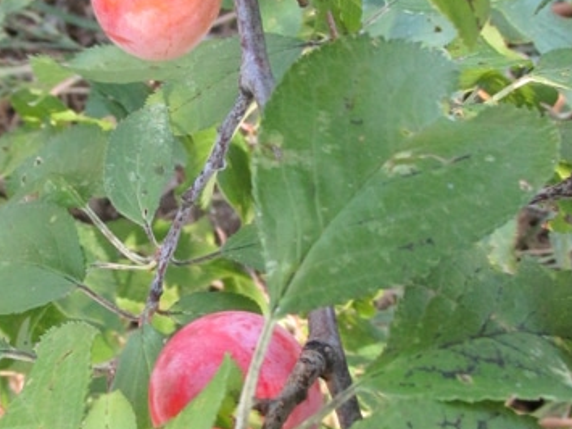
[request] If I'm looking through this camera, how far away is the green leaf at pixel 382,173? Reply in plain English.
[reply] The estimated depth of the green leaf at pixel 382,173 from the camera is 10.1 in.
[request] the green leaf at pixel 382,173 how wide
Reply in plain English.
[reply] Side to side, the width of the green leaf at pixel 382,173 is about 1.8 in.
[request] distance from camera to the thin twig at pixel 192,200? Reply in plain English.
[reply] The camera is separated from the thin twig at pixel 192,200 by 13.1 in.
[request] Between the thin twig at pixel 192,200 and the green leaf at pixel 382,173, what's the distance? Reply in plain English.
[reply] Between the thin twig at pixel 192,200 and the green leaf at pixel 382,173, the distance is 3.3 in.
